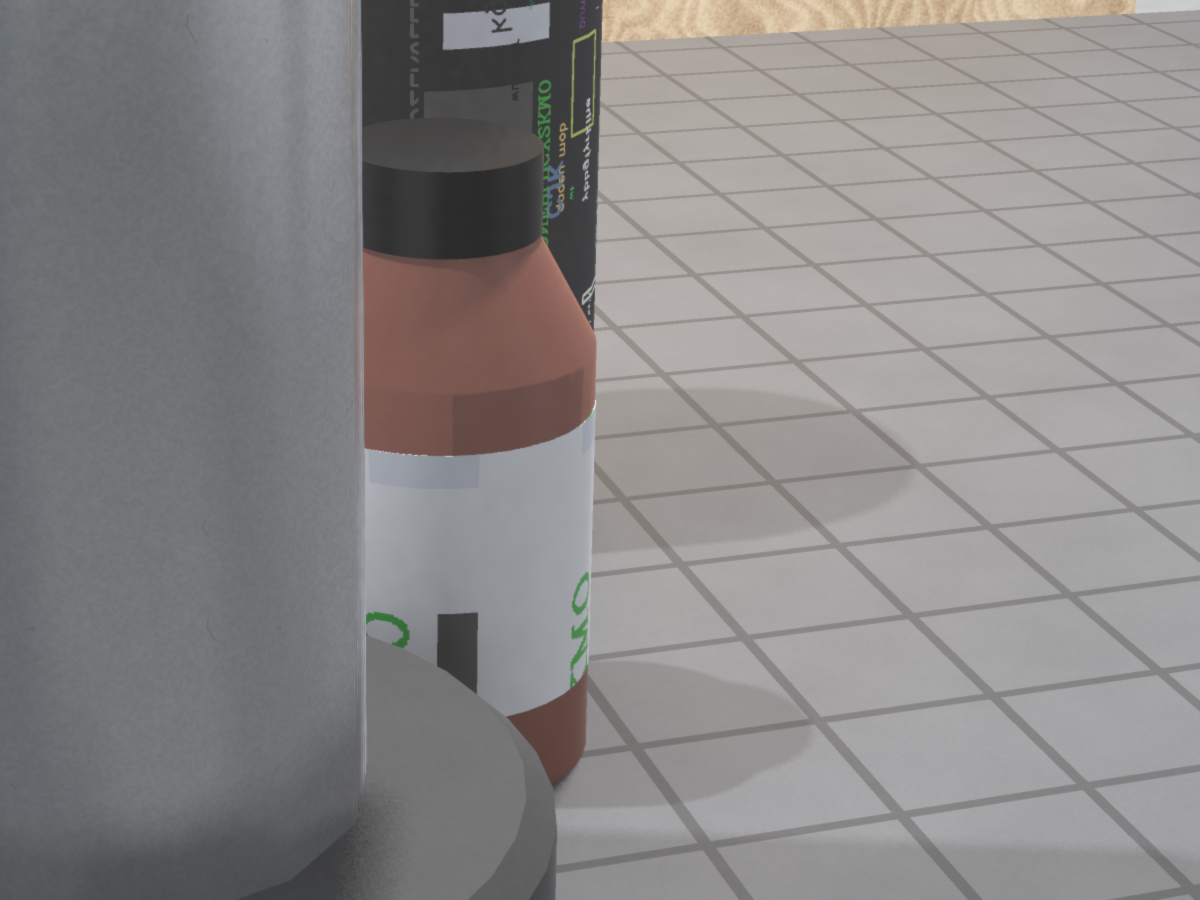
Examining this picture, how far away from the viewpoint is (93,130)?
0.269 metres

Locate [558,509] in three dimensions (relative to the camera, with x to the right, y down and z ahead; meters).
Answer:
(-0.006, 0.009, 0.391)

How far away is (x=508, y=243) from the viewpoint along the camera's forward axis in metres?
0.380

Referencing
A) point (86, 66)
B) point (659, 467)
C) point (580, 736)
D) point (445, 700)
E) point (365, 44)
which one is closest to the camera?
point (86, 66)

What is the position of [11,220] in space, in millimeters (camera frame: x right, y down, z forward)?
(-61, -24, 271)

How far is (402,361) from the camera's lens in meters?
0.376

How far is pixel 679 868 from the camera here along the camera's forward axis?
15.22 inches

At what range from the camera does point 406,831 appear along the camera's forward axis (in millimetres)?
326

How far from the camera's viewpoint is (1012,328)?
61.6cm

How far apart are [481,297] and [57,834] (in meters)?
0.112

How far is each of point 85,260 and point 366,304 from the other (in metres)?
0.107

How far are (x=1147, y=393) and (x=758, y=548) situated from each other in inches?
5.00

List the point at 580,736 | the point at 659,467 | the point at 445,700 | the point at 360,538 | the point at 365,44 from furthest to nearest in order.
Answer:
the point at 659,467
the point at 365,44
the point at 580,736
the point at 445,700
the point at 360,538

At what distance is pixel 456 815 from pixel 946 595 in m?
0.169

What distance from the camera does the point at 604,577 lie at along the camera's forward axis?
481 mm

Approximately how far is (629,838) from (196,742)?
0.110 meters

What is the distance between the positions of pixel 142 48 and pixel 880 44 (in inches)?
25.15

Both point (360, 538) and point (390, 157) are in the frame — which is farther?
point (390, 157)

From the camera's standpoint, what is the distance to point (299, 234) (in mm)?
289

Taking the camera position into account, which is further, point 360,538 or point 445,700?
point 445,700

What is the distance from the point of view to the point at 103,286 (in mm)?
275

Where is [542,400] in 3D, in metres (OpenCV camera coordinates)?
(-0.008, -0.007, 0.382)

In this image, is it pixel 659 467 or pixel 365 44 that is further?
pixel 659 467
